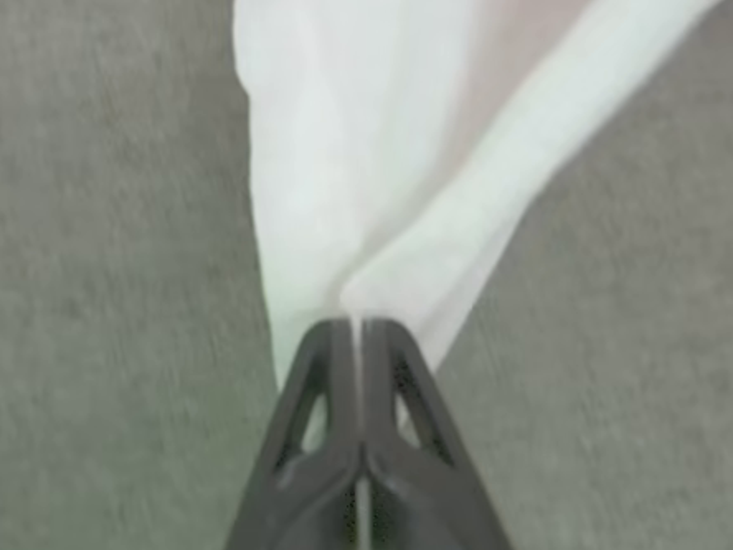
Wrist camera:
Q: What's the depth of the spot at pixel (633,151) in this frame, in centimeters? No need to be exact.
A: Around 19cm.
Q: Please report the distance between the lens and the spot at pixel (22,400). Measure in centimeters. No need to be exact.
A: Around 18cm.
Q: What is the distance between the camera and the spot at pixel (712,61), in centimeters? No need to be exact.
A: Around 20cm.
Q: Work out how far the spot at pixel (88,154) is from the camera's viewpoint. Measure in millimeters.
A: Around 199mm.
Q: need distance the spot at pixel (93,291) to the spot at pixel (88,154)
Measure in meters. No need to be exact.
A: Around 0.04m.
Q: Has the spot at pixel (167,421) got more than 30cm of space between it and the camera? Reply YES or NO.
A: NO.
